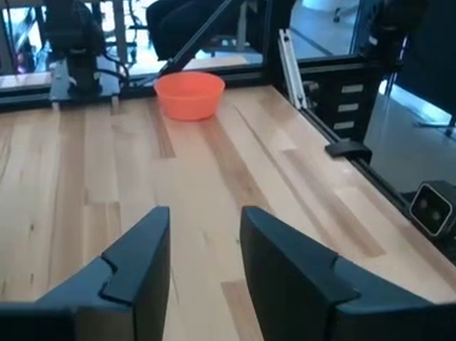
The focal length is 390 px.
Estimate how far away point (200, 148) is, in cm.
58.5
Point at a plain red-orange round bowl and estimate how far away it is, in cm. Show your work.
Pixel: (182, 108)
Edges: (157, 96), (220, 96)
Apparent size = 220 - 157 = 63 px
True size: about 10.4 cm
Depth = focal length * true size / apparent size = 390 * 10.4 / 63 = 64.4 cm
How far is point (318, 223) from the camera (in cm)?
44.0
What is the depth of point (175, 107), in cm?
64.7
